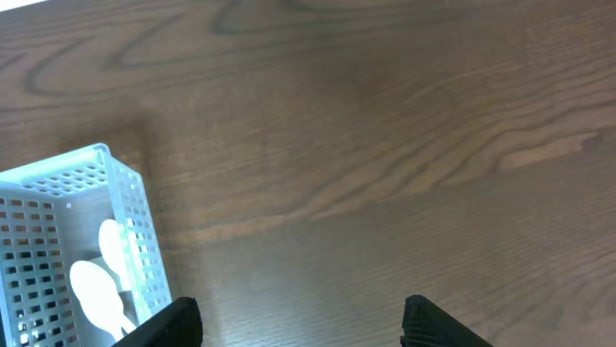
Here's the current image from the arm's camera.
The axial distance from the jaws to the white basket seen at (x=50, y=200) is 284 mm.
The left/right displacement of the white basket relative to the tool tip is 278 mm left.
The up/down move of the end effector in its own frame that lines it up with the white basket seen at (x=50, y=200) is 99 mm down.
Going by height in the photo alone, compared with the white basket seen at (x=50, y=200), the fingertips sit lower.
